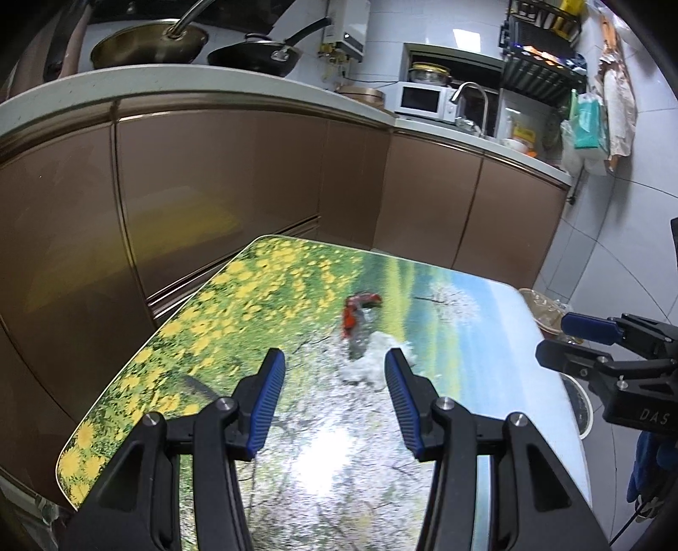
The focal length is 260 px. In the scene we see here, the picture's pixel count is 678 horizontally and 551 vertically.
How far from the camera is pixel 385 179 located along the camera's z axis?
1226mm

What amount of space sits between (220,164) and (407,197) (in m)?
1.009

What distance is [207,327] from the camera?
0.311 metres

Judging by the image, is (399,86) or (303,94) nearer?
(303,94)

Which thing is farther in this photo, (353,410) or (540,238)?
(540,238)

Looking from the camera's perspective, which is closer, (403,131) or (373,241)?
(403,131)

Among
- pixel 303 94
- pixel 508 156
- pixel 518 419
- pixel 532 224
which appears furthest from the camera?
pixel 532 224

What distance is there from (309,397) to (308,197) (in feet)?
1.963

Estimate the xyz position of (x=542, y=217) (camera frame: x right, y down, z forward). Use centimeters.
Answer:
(96.3, -32.0, 90.2)

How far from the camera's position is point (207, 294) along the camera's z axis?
36.8 centimetres

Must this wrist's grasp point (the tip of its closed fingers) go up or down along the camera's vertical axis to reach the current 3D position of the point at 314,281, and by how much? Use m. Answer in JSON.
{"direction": "up", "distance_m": 0.041}

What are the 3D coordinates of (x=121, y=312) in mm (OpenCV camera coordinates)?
(-357, 44, 324)

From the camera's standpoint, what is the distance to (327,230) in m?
0.897

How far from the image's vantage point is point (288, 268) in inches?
17.94

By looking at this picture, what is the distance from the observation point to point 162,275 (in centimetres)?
38.6

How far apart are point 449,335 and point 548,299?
0.896 metres

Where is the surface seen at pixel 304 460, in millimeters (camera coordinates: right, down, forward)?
(-28, 152, 190)

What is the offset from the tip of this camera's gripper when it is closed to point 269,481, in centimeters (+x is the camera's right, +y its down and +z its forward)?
(-5.5, 12.9, 3.7)

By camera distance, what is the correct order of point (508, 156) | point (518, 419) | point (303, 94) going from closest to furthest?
point (518, 419) → point (303, 94) → point (508, 156)

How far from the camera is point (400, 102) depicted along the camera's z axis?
141.5 centimetres

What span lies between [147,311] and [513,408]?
0.578 m

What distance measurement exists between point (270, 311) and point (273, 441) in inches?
7.39

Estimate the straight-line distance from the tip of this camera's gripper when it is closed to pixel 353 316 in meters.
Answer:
0.193

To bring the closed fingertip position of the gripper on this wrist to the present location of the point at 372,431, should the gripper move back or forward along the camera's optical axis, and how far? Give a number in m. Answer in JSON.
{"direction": "forward", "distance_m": 0.090}

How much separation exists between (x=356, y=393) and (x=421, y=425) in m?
0.200

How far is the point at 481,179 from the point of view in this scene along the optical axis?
0.990 metres

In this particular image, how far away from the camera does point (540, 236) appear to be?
94.3cm
